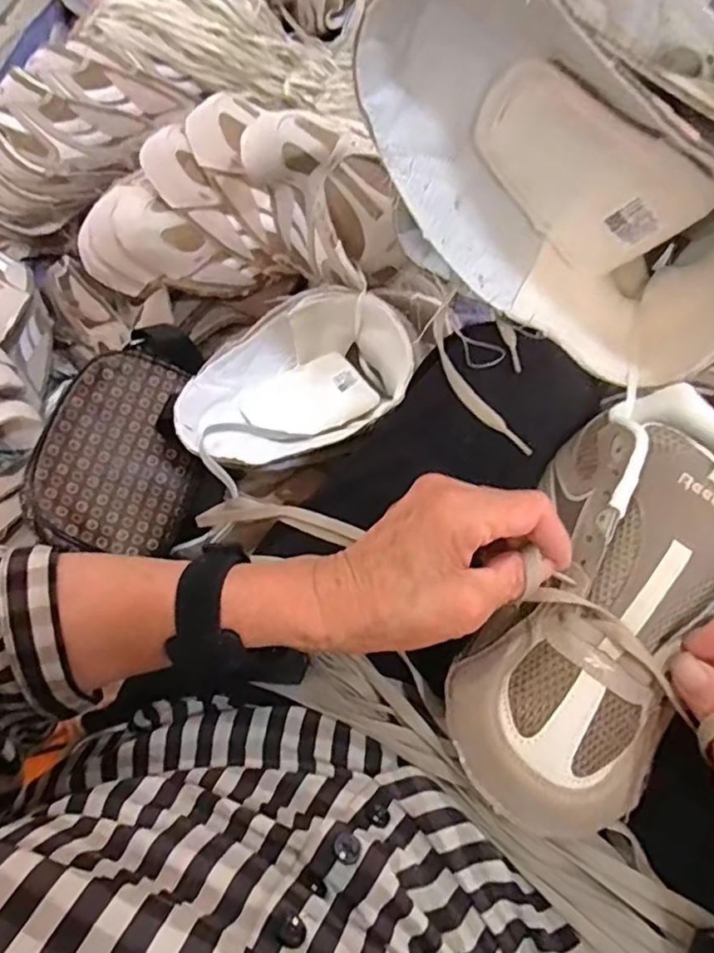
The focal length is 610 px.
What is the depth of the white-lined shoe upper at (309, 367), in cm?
59.8
